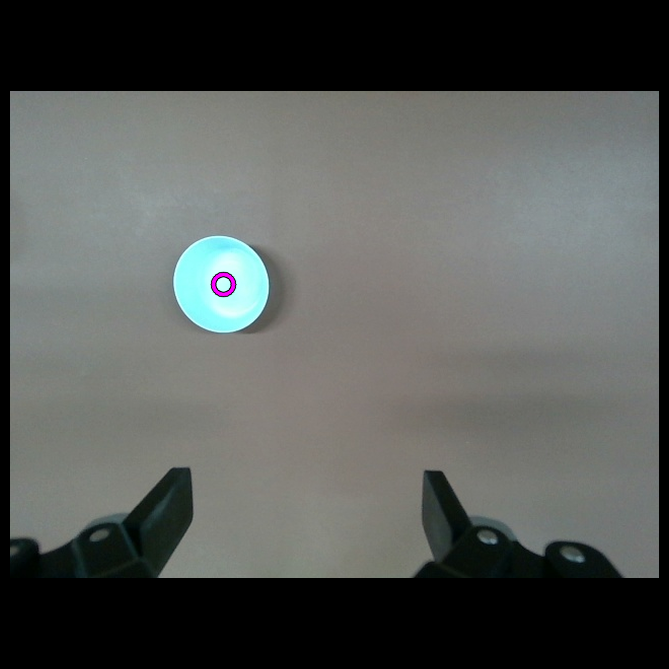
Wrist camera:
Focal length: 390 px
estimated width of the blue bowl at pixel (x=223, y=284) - 11.7 centimetres
